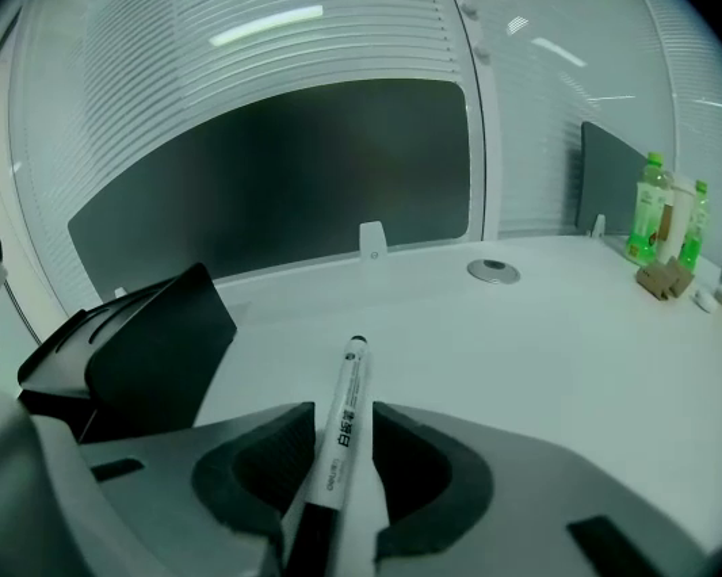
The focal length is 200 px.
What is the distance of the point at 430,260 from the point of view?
0.948 ft

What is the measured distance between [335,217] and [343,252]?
0.181ft

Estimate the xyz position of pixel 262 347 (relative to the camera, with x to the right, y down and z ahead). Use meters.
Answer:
(-0.088, 0.052, 0.164)

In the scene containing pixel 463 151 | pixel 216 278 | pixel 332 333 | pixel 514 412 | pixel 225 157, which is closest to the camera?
pixel 514 412

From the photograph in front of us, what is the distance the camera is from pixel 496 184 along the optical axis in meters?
0.303

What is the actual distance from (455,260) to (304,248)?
0.223 m

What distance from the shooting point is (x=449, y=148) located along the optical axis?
25.5cm

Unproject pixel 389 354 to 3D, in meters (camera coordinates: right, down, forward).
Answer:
(0.021, 0.048, 0.145)

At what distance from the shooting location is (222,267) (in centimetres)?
29.4

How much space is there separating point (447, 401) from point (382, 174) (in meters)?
0.275

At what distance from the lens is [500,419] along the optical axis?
9.0 centimetres

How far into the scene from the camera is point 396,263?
291mm

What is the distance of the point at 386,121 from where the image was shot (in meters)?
0.232

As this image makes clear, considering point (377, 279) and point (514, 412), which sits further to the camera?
point (377, 279)

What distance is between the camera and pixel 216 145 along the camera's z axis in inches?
8.30

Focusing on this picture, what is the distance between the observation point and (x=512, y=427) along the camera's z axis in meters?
0.083

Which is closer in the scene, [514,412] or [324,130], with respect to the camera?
[514,412]

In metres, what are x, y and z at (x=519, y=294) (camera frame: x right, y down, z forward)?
(0.169, 0.004, 0.191)

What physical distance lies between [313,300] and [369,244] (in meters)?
0.127

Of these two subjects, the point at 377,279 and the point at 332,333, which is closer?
the point at 332,333

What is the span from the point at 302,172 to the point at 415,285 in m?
0.207

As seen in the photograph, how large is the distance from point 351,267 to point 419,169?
0.171 m

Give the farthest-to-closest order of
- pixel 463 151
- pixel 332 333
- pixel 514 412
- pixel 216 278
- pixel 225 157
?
pixel 216 278
pixel 463 151
pixel 225 157
pixel 332 333
pixel 514 412
